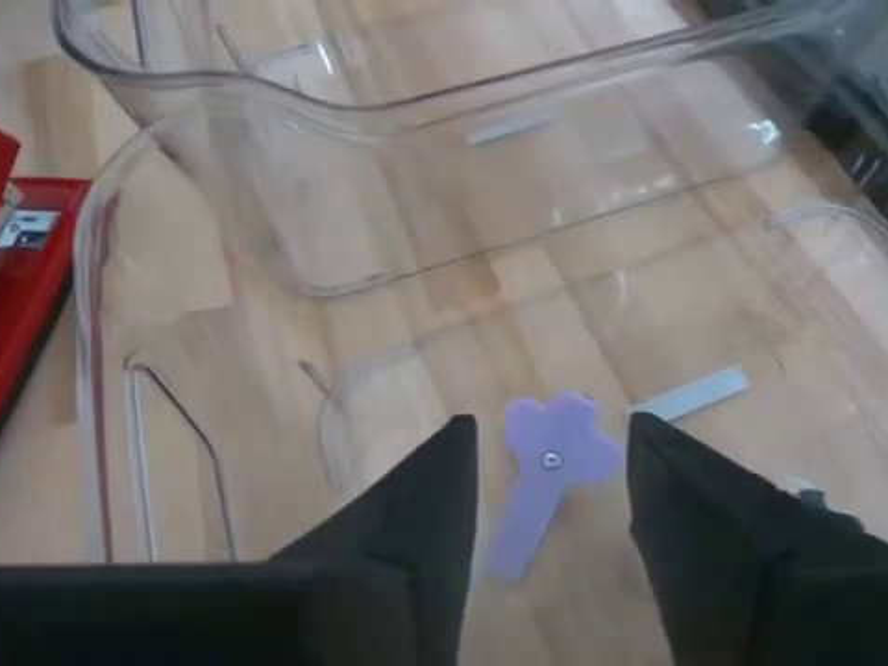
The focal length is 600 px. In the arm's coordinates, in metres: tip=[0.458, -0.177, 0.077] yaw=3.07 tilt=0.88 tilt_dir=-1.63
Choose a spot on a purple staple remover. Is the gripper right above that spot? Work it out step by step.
Purple staple remover: pixel (548, 468)
Where the gripper would land: (544, 522)
Gap right in the picture ≈ 0.002 m
Gap up in the picture ≈ 0.016 m
Picture right, in the arm's axes = (cos(yaw), sin(yaw)) = (cos(3.07), sin(3.07)) = (-0.997, 0.072)
Picture up, in the arm's axes = (-sin(yaw), cos(yaw)) = (-0.072, -0.997)
Move = gap right * picture right + gap up * picture up = 0.002 * (-0.997, 0.072) + 0.016 * (-0.072, -0.997) = (-0.003, -0.016) m
New position = tip + move = (0.458, -0.177) + (-0.003, -0.016) = (0.455, -0.193) m
Distance to move = sqrt((-0.003)^2 + (-0.016)^2) = 0.016 m
Lined up (within 0.02 m)? 0.016 < 0.02, so yes
